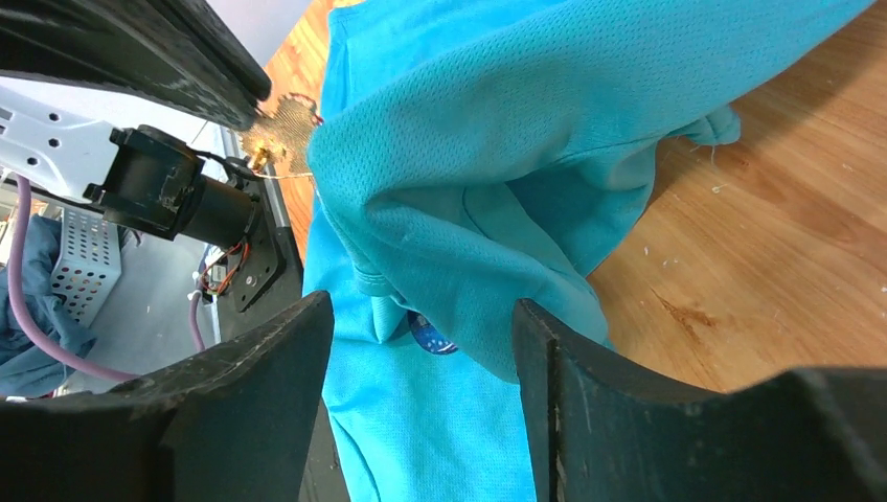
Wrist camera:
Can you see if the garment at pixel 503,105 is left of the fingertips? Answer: nope
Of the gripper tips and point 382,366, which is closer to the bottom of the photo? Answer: point 382,366
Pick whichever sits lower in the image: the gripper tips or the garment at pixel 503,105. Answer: the gripper tips
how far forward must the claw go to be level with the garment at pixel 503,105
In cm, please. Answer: 2.6
